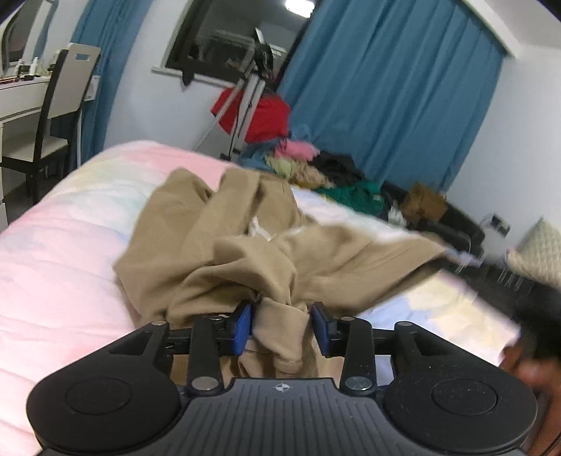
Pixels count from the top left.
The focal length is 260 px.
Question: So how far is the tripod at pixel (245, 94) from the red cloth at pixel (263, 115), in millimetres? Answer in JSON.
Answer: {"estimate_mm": 257}

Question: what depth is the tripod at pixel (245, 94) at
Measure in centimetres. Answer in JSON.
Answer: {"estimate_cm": 98}

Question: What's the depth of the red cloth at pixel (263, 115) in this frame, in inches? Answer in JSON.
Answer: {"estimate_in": 48}

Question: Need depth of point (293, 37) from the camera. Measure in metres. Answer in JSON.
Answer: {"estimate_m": 1.37}

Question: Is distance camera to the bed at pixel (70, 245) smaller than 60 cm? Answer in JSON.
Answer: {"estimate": true}

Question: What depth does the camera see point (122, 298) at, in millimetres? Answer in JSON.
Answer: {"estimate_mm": 235}

